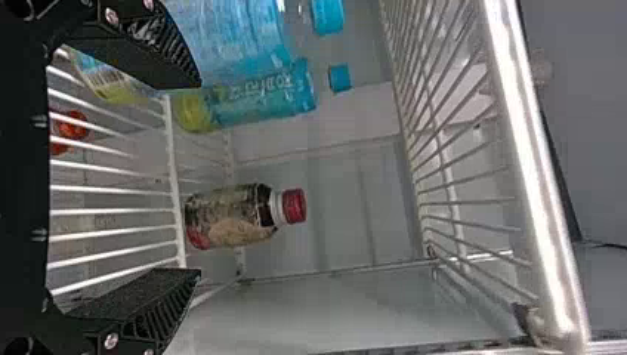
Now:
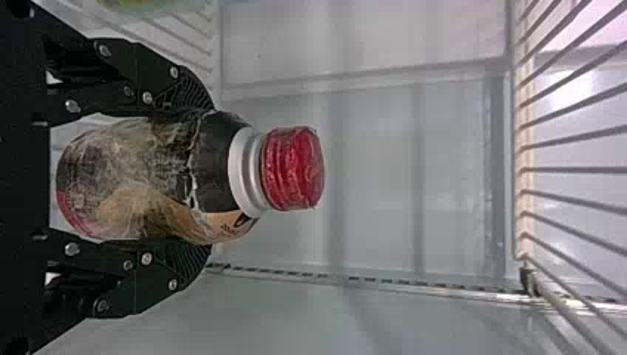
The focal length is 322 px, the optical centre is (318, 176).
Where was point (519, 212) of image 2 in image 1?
[421, 216]
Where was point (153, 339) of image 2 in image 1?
[237, 306]
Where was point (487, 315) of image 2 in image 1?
[409, 271]
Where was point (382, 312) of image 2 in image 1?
[355, 280]
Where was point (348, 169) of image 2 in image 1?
[321, 206]
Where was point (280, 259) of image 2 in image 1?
[284, 272]
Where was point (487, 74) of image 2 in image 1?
[393, 142]
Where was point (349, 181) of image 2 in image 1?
[323, 213]
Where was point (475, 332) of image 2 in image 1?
[402, 277]
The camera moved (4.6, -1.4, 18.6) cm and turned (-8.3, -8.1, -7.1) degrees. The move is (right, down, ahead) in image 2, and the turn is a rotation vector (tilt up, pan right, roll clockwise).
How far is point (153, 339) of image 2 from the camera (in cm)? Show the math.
Match in image 1: (237, 306)
Lens distortion: small
Without the rotation = (237, 306) rotated by (8.3, 8.1, 7.1) degrees = (275, 244)
Parallax in x = 275 - 153 = 122 px
Pixels from centre = 275 - 318 = -43 px
Depth = (focal length * move right - pixels from centre * move ahead) / parallax = (322 * 4.6 - (-43) * 18.6) / 122 = (1481.2 - (-799.8)) / 122 = 2281 / 122 = 18.7 cm
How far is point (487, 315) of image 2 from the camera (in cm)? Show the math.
Match in image 1: (409, 271)
Lens distortion: small
Without the rotation = (409, 271) rotated by (8.3, 8.1, 7.1) degrees = (446, 239)
Parallax in y = 239 - 315 = -76 px
Pixels from centre = 239 - 176 = 63 px
Depth = (focal length * move down - pixels from centre * move ahead) / parallax = (322 * (-1.4) - 63 * 18.6) / (-76) = (-450.8 - 1171.8) / (-76) = -1622.6 / (-76) = 21.3 cm
